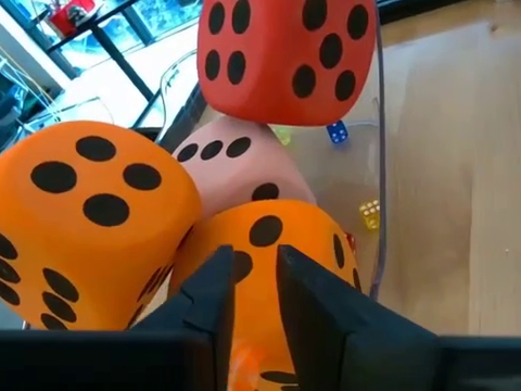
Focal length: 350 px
> If someone pokes the right side of the dice at x=80, y=213 from the camera's perspective, does it slide closer or farther with respect to the red die at x=286, y=50?
(a) farther
(b) closer
a
> Splitting the image down the middle and listing items per half, on which half's list, left or right, does the dice at x=80, y=213 not appear?
(a) right
(b) left
a
> By the rule that equal-sized things look smaller with distance, which of two equal-sized objects at these positions would seem largest, the small blue die at x=339, y=134 or the red die at x=286, y=50?
(a) the small blue die
(b) the red die
b
> Towing the red die at x=286, y=50 and the small blue die at x=339, y=134 away from the lens together, is the small blue die at x=339, y=134 the trailing one?
(a) yes
(b) no
b
